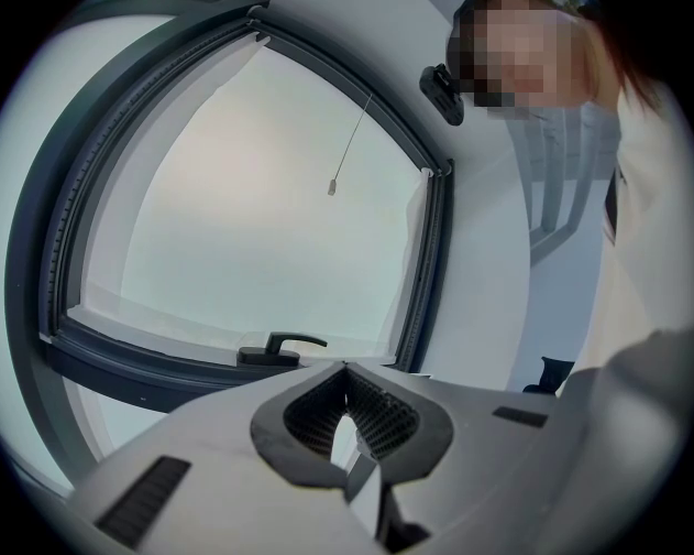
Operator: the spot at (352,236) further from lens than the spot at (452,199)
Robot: No
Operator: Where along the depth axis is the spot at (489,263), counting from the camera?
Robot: 15.7 inches
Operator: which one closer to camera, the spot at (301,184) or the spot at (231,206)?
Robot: The spot at (231,206)
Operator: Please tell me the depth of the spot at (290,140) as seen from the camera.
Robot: 11.4 inches
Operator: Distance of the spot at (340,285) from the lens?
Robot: 15.4 inches
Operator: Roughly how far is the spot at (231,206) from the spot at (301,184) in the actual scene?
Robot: 5.8 inches
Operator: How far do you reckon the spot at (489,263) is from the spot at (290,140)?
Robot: 23.8 inches
